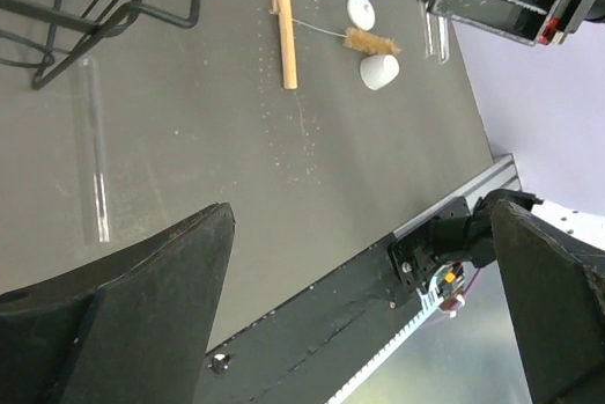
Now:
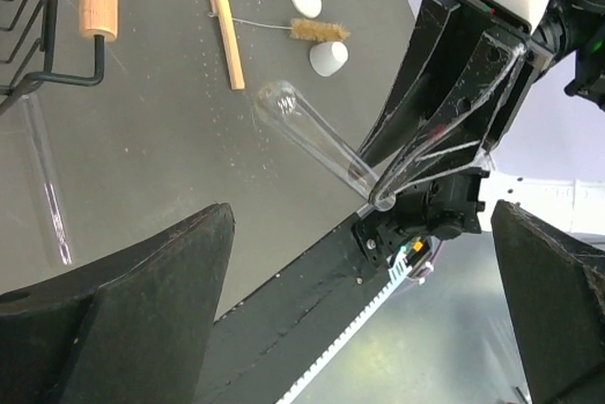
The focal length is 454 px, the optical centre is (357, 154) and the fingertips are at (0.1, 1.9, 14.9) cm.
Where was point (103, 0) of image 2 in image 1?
out of view
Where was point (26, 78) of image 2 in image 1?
[120, 9]
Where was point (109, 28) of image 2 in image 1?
out of view
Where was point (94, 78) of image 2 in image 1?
[189, 20]
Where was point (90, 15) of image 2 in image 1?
out of view
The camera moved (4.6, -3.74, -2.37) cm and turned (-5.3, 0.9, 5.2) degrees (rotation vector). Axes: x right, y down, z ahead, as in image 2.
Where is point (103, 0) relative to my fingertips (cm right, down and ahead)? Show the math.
Match in image 1: out of view, so can't triangulate
Estimated depth ≈ 23.9 cm
Right of the camera ≈ -13.6 cm
Down from the camera ≈ -8.2 cm
Offset = (right, down, depth) - fingertips = (-13.6, -8.2, 23.9) - (0.1, 1.9, 14.9) = (-13.7, -10.1, 9.0) cm
Would closing now pinch that exact spot? no
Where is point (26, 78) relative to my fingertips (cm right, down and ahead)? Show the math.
Match in image 1: (120, 9)
Lens distortion: small
With the camera's turn undone = (120, 9) rotated by (5.3, -0.9, -5.2) degrees = (88, -17)
Shift in y = -17 - 78 = -95 px
Pixels from centre = -17 - 154 = -171 px
Depth = (focal length · move down - pixels from centre · move ahead) / shift = (454 · (-3.74) - (-171) · (-2.37)) / (-95) = (-1697.96 - 405.27) / (-95) = -2103.23 / (-95) = 22.1 cm
Right of the camera ≈ -16.4 cm
Down from the camera ≈ -3.8 cm
Offset = (right, down, depth) - fingertips = (-16.4, -3.8, 22.1) - (0.1, 1.9, 14.9) = (-16.5, -5.7, 7.2) cm
Would closing now pinch that exact spot? no
